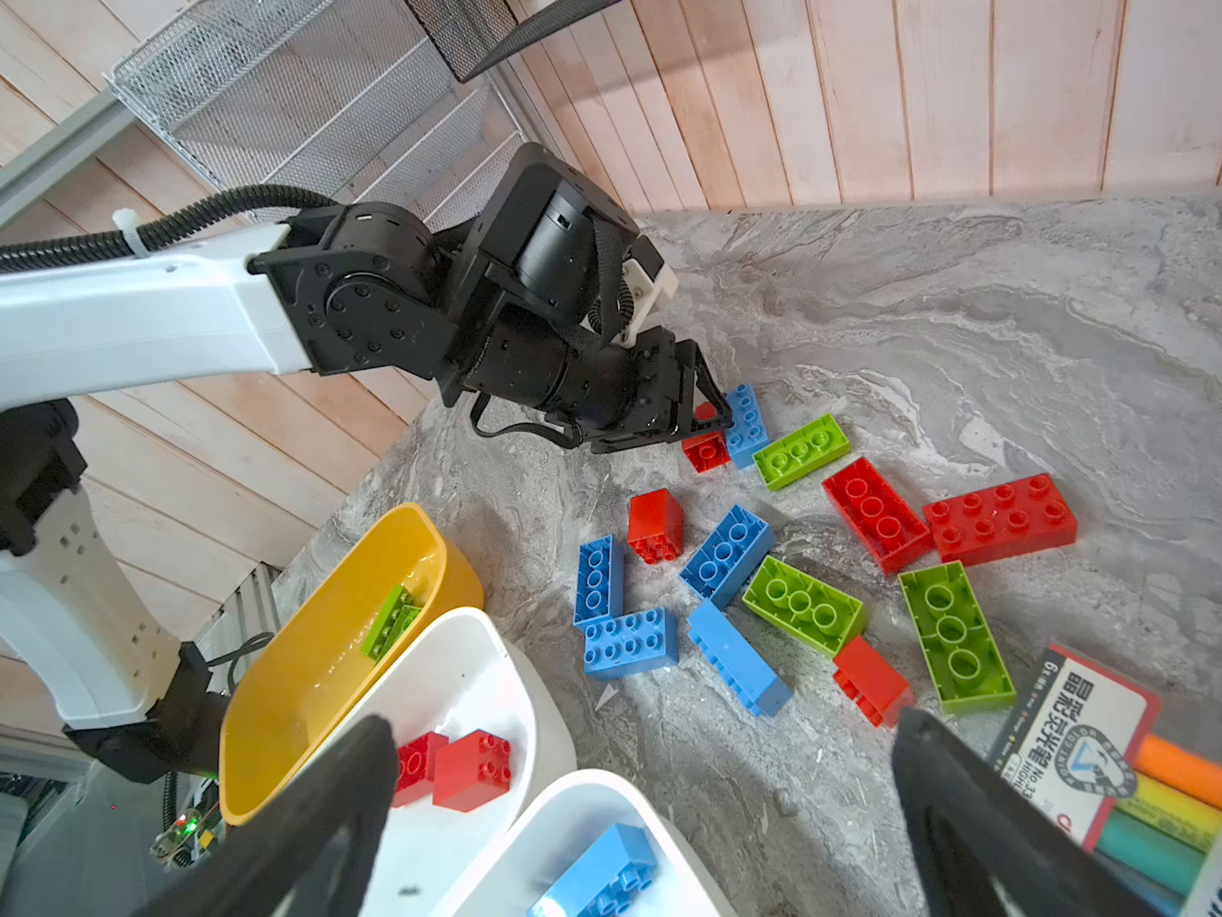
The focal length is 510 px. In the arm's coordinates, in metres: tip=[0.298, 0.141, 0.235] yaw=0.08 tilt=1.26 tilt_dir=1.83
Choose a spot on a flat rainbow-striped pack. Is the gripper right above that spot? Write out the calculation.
Flat rainbow-striped pack: at (1077, 746)
Where the gripper would land: (865, 870)
Gap right in the image: about 0.100 m
Gap up in the image: about 0.032 m
Image right, in the arm's axes = (cos(yaw), sin(yaw)) = (cos(0.08), sin(0.08)) = (0.997, 0.080)
Image up, in the arm's axes = (-sin(yaw), cos(yaw)) = (-0.080, 0.997)
Move = gap right * image right + gap up * image up = 0.100 * (0.997, 0.080) + 0.032 * (-0.080, 0.997) = (0.097, 0.040) m
Target = tip + move = (0.298, 0.141) + (0.097, 0.040) = (0.395, 0.181) m
Length of the move = sqrt(0.097^2 + 0.040^2) = 0.105 m
Lined up (within 0.02 m)? 0.105 >= 0.02, so no
